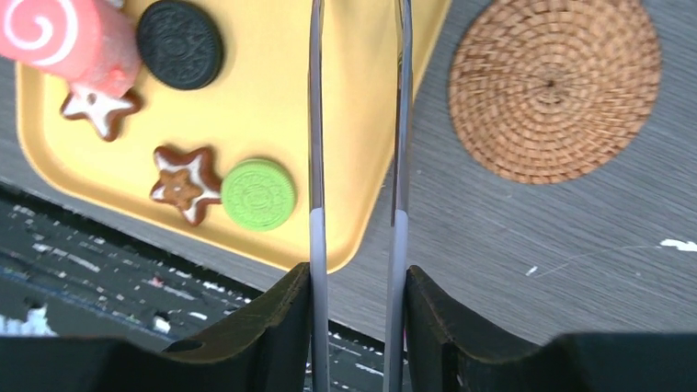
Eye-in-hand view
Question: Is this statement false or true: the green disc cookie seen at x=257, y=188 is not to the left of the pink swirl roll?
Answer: True.

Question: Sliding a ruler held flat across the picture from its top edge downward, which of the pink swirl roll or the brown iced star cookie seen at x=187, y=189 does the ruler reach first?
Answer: The pink swirl roll.

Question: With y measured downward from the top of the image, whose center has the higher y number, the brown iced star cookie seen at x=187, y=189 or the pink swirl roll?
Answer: The brown iced star cookie.

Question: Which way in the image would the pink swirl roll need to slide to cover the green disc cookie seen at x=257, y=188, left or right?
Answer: Right.

